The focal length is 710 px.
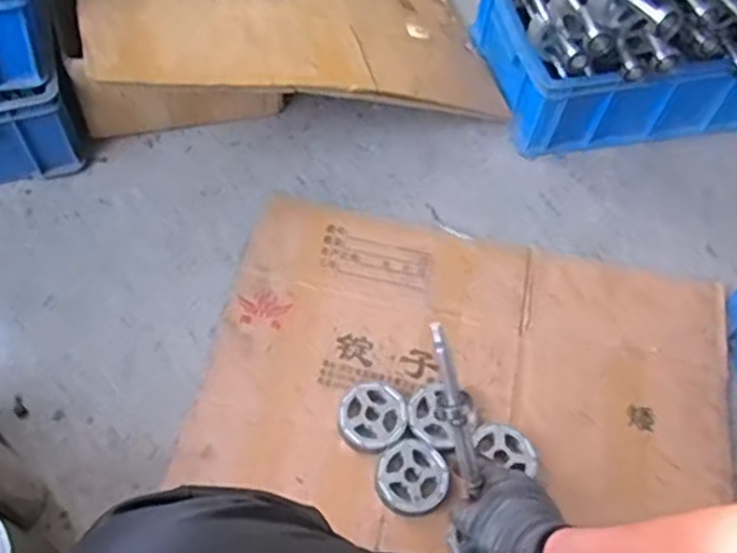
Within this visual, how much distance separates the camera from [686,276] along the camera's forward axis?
39.11 inches

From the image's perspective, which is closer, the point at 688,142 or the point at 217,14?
the point at 217,14

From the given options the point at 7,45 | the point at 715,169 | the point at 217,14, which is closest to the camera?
the point at 7,45

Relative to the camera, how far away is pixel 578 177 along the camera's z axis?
3.514ft

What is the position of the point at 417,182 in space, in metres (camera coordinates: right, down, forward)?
(0.070, -0.136, 1.037)

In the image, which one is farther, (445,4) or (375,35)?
(445,4)

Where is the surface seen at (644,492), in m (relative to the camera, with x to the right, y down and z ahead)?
(0.307, 0.242, 0.816)

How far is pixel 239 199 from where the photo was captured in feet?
3.313

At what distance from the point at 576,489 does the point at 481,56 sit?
0.703m

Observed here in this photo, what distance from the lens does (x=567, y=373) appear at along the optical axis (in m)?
0.883

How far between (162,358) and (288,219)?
0.251 meters

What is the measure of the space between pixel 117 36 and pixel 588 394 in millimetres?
715

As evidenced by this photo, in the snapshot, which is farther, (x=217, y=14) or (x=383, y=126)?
(x=383, y=126)

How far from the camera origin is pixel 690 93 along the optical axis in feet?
3.612

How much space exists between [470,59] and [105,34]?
584 millimetres

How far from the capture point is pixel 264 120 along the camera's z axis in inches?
42.18

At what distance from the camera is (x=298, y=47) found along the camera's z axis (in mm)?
944

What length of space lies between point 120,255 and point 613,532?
0.683 m

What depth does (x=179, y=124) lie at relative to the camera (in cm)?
104.8

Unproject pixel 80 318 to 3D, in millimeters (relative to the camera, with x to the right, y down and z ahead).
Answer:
(-368, 53, 889)

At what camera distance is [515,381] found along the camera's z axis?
0.869 m

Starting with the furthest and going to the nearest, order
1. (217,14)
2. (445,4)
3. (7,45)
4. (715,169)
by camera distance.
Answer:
(445,4)
(715,169)
(217,14)
(7,45)

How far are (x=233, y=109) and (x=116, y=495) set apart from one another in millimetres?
576
